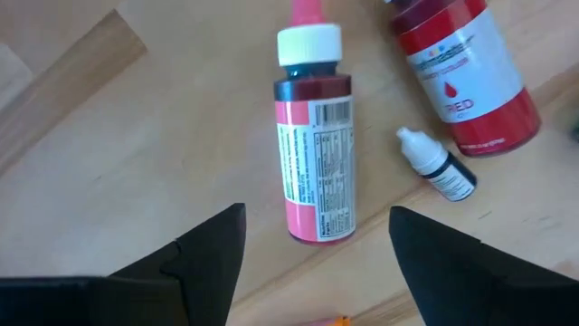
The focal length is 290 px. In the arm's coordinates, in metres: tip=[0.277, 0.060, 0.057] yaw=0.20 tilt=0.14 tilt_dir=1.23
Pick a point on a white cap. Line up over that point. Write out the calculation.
White cap: at (310, 45)
Where the gripper would land: (312, 201)
Gap right in the picture: about 0.000 m
Gap up in the picture: about 0.063 m
Picture right, in the arm's axes = (cos(yaw), sin(yaw)) = (cos(0.20), sin(0.20)) = (0.980, 0.199)
Picture up, in the arm's axes = (-sin(yaw), cos(yaw)) = (-0.199, 0.980)
Move = gap right * picture right + gap up * picture up = 0.000 * (0.980, 0.199) + 0.063 * (-0.199, 0.980) = (-0.013, 0.062) m
Goal = tip + move = (0.277, 0.060) + (-0.013, 0.062) = (0.264, 0.122) m
Length of the move = sqrt((-0.013)^2 + 0.062^2) = 0.063 m
Lined up to begin with (within 0.02 m)? 0.063 >= 0.02, so no
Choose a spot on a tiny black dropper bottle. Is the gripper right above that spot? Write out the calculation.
Tiny black dropper bottle: at (436, 167)
Where the gripper would land: (312, 201)
Gap right in the picture: about 0.063 m
Gap up in the picture: about 0.010 m
Picture right, in the arm's axes = (cos(yaw), sin(yaw)) = (cos(0.20), sin(0.20)) = (0.980, 0.199)
Picture up, in the arm's axes = (-sin(yaw), cos(yaw)) = (-0.199, 0.980)
Move = gap right * picture right + gap up * picture up = 0.063 * (0.980, 0.199) + 0.010 * (-0.199, 0.980) = (0.060, 0.022) m
Goal = tip + move = (0.277, 0.060) + (0.060, 0.022) = (0.337, 0.082) m
Length of the move = sqrt(0.060^2 + 0.022^2) = 0.064 m
Lined up (within 0.02 m)? 0.064 >= 0.02, so no
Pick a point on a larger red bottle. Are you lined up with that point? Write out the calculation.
Larger red bottle: at (465, 73)
Where the gripper would land: (312, 201)
Gap right in the picture: about 0.061 m
Gap up in the picture: about 0.053 m
Picture right, in the arm's axes = (cos(yaw), sin(yaw)) = (cos(0.20), sin(0.20)) = (0.980, 0.199)
Picture up, in the arm's axes = (-sin(yaw), cos(yaw)) = (-0.199, 0.980)
Move = gap right * picture right + gap up * picture up = 0.061 * (0.980, 0.199) + 0.053 * (-0.199, 0.980) = (0.049, 0.064) m
Goal = tip + move = (0.277, 0.060) + (0.049, 0.064) = (0.326, 0.124) m
Length of the move = sqrt(0.049^2 + 0.064^2) = 0.081 m
Lined up (within 0.02 m)? 0.081 >= 0.02, so no
